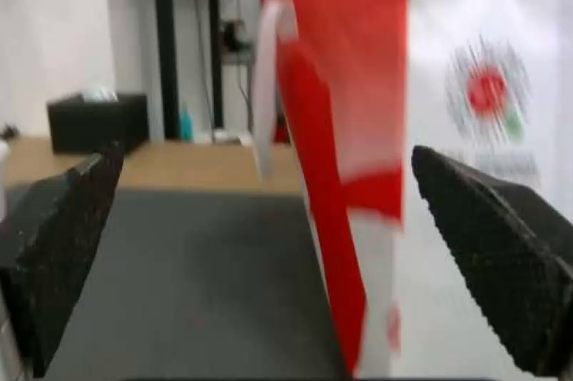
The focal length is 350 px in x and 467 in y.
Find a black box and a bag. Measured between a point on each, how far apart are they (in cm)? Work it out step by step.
Black box: pixel (83, 125), depth ≈ 80.7 cm
Bag: pixel (422, 15), depth ≈ 21.2 cm
Offset across the image ≈ 47.4 cm
Depth offset = 80.7 - 21.2 = 59.5 cm
Total distance = sqrt(offset across the image^2 + depth offset^2) = sqrt(47.4^2 + 59.5^2) = 76.1 cm
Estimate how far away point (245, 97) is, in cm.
201.6
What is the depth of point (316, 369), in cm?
31.2
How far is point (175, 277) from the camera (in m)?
0.43
